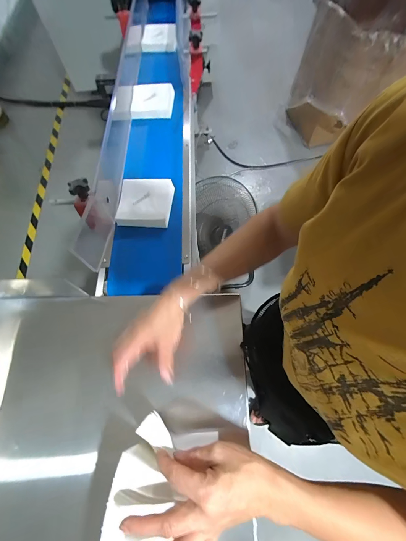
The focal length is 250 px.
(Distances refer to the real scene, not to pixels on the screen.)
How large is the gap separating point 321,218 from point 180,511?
1.032ft

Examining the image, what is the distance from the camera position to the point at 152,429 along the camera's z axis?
12.40 inches

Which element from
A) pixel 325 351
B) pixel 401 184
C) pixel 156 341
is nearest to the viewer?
pixel 401 184

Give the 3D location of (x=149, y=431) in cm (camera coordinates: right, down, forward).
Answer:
(-6.7, 20.1, 31.3)

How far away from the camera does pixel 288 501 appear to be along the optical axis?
0.253 meters

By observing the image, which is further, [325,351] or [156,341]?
[156,341]

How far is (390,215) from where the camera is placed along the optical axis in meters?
0.187

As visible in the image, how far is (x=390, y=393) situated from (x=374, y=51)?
1.781 metres

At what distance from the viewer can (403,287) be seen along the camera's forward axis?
6.94 inches

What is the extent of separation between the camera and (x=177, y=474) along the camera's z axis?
0.852ft

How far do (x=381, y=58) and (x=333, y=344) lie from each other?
66.63 inches

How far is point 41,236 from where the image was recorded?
1666 millimetres

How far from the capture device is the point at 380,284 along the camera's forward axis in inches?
7.46

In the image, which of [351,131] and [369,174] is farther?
[351,131]

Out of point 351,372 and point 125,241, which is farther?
point 125,241

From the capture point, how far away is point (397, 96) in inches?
7.52

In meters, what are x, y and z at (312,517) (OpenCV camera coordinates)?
(0.110, 0.248, 0.252)

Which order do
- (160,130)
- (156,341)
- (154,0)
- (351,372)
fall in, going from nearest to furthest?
(351,372), (156,341), (160,130), (154,0)

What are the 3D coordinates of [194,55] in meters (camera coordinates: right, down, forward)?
(-0.027, -0.657, 0.759)

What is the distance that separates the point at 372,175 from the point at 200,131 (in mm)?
1793

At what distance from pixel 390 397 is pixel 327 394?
0.060m

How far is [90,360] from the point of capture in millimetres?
630

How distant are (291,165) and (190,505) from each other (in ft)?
6.158
